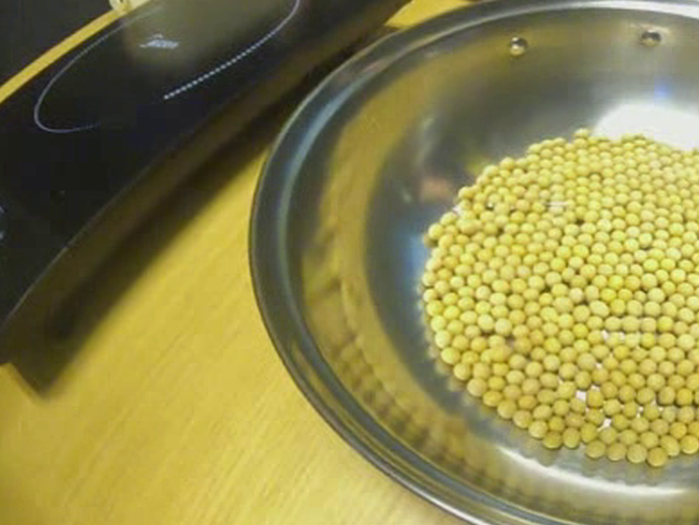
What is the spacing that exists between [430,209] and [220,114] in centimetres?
12.6

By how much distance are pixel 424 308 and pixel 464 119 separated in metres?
0.09

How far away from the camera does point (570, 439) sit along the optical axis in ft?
0.53

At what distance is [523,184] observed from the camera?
0.748ft

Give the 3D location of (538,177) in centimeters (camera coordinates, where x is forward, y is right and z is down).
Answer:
(22.9, 7.7, -4.1)

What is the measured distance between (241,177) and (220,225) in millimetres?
37

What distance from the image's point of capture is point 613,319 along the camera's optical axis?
0.18 m

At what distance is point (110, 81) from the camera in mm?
326

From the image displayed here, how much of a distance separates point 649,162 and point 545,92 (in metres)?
0.06

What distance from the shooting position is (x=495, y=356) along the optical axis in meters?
0.18

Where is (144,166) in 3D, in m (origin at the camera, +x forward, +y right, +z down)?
(0.255, -0.098, -0.049)

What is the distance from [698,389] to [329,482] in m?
0.13

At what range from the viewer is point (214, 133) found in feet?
0.92

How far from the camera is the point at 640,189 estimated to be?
0.21 metres

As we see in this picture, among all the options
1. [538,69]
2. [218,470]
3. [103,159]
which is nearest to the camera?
[218,470]

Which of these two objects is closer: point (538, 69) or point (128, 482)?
point (128, 482)

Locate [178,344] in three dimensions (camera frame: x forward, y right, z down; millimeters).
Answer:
(242, -76, 37)

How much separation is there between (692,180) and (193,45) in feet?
0.98

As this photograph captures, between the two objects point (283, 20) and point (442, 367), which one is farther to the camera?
point (283, 20)

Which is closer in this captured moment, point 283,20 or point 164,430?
point 164,430

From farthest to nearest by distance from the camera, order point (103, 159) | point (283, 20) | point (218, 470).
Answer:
1. point (283, 20)
2. point (103, 159)
3. point (218, 470)

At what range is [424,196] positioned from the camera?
0.23 m

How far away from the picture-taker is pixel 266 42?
31.6 centimetres
